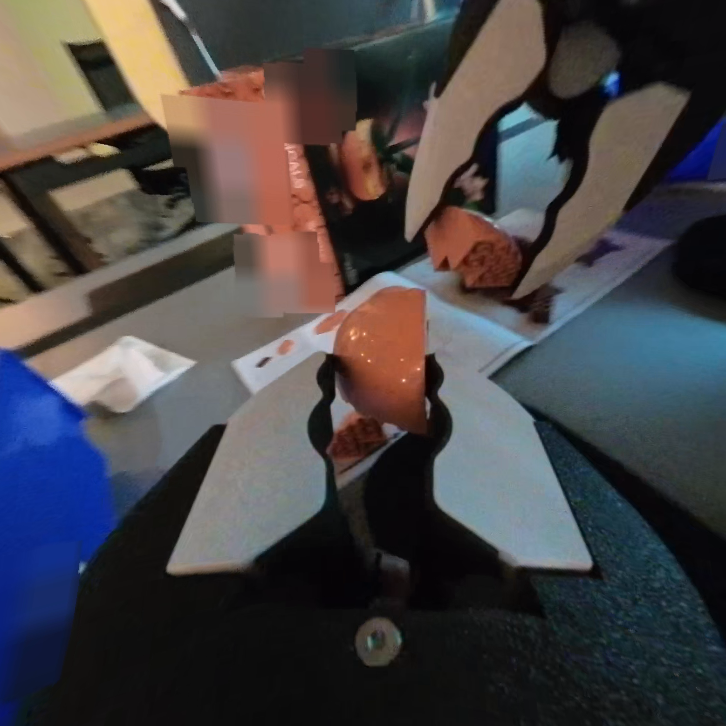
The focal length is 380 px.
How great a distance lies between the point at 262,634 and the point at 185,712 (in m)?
0.011

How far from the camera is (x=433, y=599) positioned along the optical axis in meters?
0.166

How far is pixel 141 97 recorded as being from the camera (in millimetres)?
344

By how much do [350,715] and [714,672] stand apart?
4.8 centimetres

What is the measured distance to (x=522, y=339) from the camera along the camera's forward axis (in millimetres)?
289

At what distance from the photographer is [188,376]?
13.83 inches

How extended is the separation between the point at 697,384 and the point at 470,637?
0.272 m

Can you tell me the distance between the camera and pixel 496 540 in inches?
2.50

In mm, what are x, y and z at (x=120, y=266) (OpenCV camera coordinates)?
(-363, -142, 592)

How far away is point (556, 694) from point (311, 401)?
0.076 metres

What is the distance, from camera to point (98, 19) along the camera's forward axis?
320 mm

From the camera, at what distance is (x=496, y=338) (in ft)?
0.971

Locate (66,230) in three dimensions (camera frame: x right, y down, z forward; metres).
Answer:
(-1.650, -0.728, 2.225)

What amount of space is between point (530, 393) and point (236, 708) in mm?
249

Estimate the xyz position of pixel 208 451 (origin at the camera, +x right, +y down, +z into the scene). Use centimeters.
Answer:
(-3.5, 2.1, 8.7)

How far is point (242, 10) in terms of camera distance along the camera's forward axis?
0.358 meters

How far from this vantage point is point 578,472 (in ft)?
0.249
